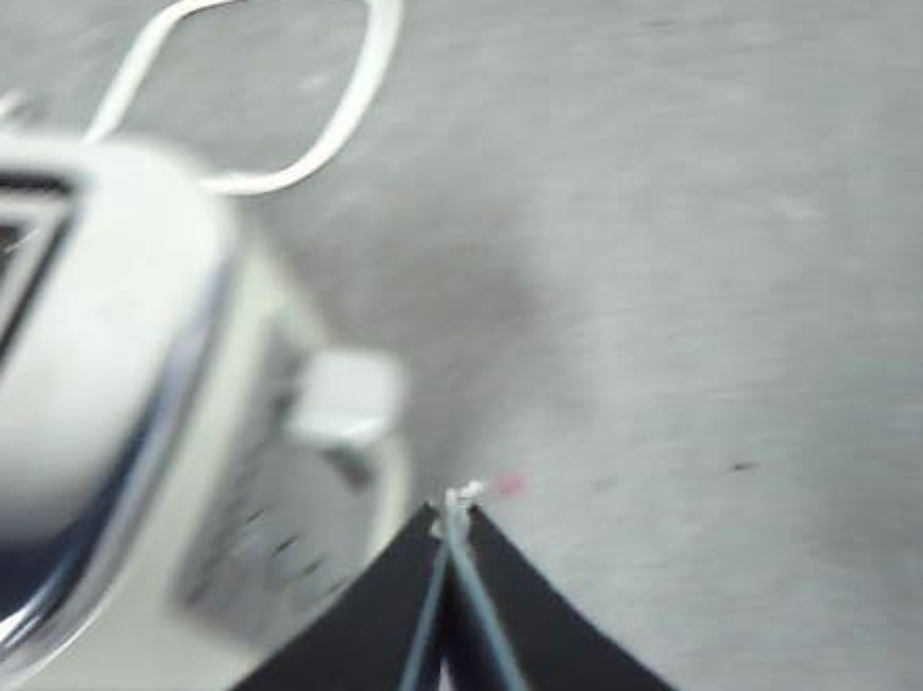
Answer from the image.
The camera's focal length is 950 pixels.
<question>How much approach distance remains between the fingertips and the point at (346, 399)? No need to be exact.</question>
<answer>The remaining forward travel before the fingers are even with the point at (346, 399) is 12 centimeters.</answer>
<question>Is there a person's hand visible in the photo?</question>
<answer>No</answer>
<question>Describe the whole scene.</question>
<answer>A blurry white or cream device with rounded edges and a shiny dark band sits at the left on a grey surface, with a loop of white cord or similar material above it. Dark gripper fingers reach in from the bottom edge, meeting near a small pink spot. The rest of the surface is mostly bare, with a few dark specks and a soft shadow beside the device.</answer>
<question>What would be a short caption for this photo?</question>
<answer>Blurry white device on a grey surface</answer>
<question>Is the tool tip left of the point at (346, 399)?</question>
<answer>No.</answer>
